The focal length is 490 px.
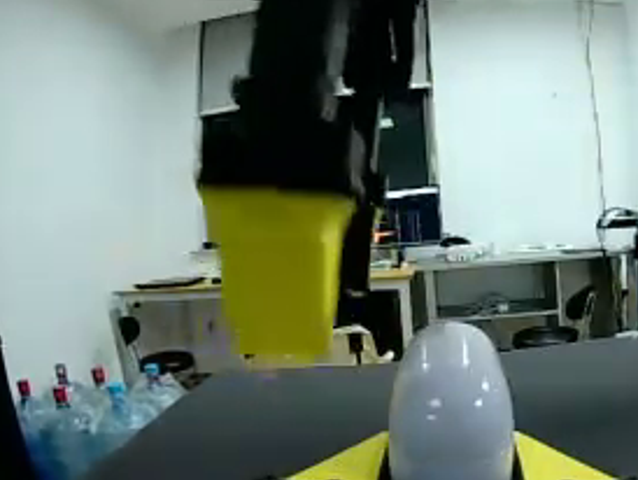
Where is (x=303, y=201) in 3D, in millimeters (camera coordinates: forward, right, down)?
(83, -3, -6)

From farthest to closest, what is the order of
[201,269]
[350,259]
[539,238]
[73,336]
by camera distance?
[201,269] > [539,238] > [73,336] > [350,259]

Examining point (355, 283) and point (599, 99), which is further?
point (599, 99)

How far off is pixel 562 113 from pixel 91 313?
2.942 metres

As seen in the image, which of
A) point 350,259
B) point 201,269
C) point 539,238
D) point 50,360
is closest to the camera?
point 350,259

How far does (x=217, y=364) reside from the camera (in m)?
2.976

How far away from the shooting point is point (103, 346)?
2.482 m

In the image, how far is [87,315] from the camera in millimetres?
2385

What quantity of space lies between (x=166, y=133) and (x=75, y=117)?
0.932 metres

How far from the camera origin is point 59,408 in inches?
63.55

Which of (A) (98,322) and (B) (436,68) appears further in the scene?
(B) (436,68)

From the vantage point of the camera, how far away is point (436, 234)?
2600 millimetres

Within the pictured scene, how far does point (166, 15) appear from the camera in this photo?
2944mm

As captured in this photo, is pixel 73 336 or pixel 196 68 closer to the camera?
pixel 73 336

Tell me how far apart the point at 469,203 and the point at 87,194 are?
218.8 centimetres

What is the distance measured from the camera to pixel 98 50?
2528mm

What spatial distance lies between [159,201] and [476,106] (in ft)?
6.992

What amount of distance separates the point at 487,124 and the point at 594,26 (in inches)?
40.24

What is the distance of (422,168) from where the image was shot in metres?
2.939

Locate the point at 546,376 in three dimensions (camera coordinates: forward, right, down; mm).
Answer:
(542, 274, 171)

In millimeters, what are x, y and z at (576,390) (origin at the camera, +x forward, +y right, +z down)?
(476, 281, 172)

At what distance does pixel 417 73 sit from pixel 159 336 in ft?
7.464

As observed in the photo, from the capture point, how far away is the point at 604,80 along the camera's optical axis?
2578 mm
